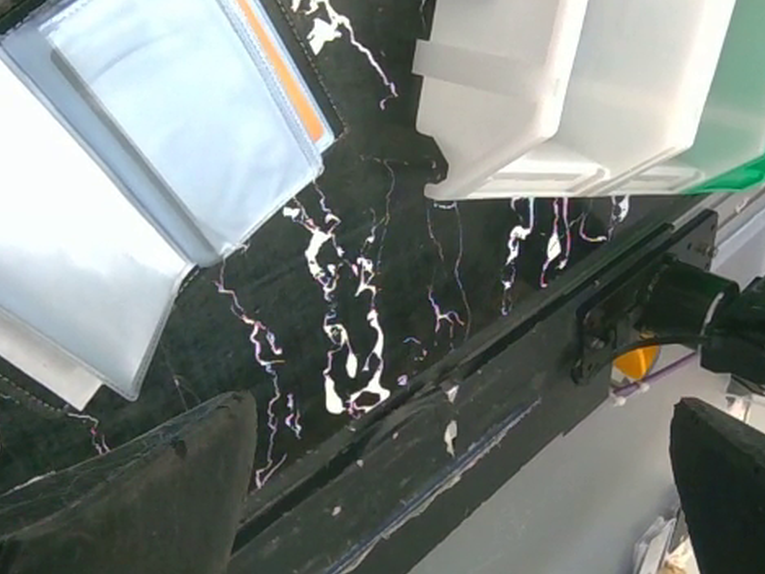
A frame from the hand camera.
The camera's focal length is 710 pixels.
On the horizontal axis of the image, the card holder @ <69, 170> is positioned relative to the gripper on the left.
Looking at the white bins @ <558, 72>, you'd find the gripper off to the left in this shot.
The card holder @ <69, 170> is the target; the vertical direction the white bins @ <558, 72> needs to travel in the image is down.
